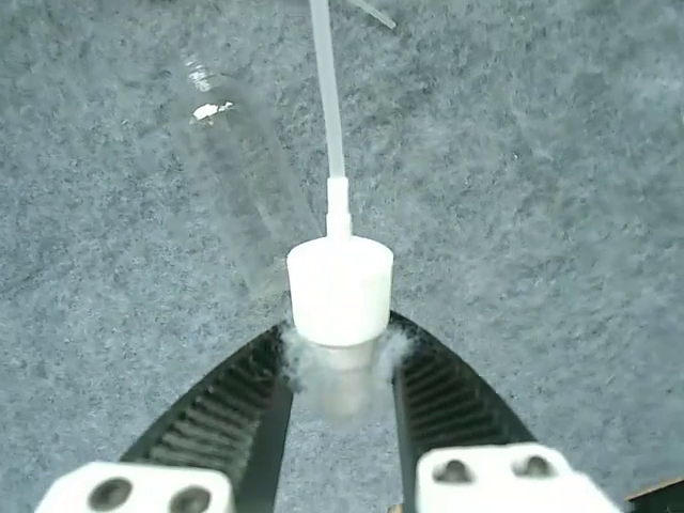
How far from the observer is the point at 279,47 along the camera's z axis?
22.6cm

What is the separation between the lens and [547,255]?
0.774ft

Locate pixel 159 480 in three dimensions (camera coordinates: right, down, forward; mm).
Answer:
(-27, 34, 73)

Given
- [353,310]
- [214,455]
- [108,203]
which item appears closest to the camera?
[214,455]

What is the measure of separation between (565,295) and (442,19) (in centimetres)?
14.3

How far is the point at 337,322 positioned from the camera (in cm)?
11.3

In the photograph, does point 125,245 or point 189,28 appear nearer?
point 189,28

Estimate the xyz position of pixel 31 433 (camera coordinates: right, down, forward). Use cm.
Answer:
(-19.0, 11.0, 29.6)

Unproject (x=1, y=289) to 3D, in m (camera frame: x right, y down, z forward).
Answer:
(-0.191, 0.019, 0.272)

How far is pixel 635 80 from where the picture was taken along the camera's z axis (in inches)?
8.42

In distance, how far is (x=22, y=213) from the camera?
10.21 inches

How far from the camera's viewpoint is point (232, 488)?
0.074 m

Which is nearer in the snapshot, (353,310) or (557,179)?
(353,310)

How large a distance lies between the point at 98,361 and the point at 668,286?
303 millimetres

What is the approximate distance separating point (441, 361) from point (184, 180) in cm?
18.2

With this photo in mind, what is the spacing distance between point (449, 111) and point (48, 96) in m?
0.198

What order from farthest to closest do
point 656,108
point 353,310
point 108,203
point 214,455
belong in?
point 108,203 → point 656,108 → point 353,310 → point 214,455

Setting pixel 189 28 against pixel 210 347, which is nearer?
pixel 189 28

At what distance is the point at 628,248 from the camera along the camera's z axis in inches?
9.11

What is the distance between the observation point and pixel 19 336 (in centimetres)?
27.8

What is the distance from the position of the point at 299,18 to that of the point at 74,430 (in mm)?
266

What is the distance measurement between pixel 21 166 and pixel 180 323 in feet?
0.379

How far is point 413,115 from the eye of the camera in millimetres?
227
